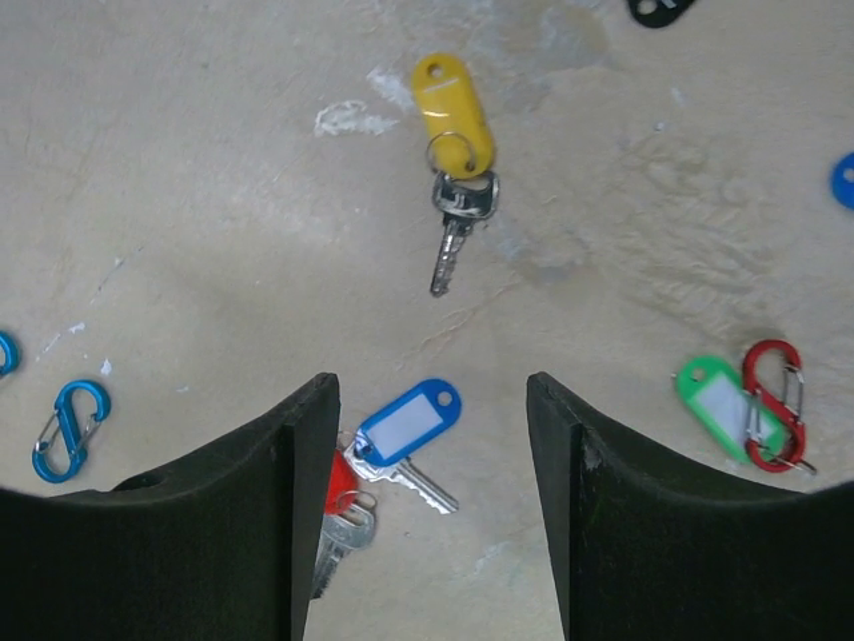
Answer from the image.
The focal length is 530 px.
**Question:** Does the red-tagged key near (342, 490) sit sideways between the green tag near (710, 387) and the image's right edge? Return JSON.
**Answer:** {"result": "no"}

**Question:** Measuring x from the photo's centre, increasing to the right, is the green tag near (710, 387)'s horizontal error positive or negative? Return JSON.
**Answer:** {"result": "positive"}

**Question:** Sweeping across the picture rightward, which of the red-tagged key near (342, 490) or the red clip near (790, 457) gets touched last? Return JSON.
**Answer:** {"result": "the red clip"}

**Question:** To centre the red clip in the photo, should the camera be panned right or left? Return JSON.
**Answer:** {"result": "right"}

